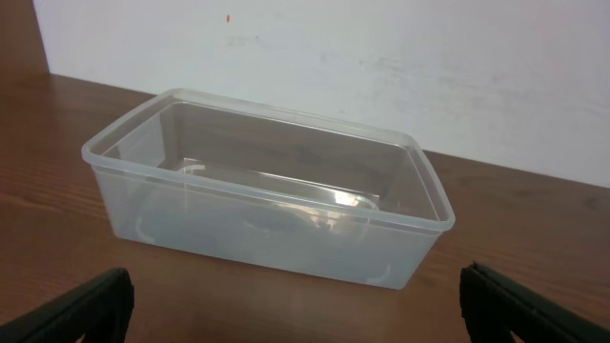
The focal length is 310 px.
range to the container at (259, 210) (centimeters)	25.7
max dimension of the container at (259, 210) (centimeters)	30.7
